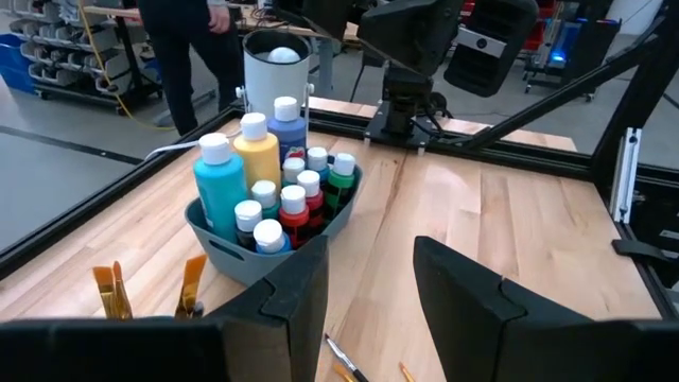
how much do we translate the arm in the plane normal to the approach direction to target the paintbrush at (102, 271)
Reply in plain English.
About 151 mm to the left and 55 mm down.
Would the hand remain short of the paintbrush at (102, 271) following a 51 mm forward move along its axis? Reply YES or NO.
YES
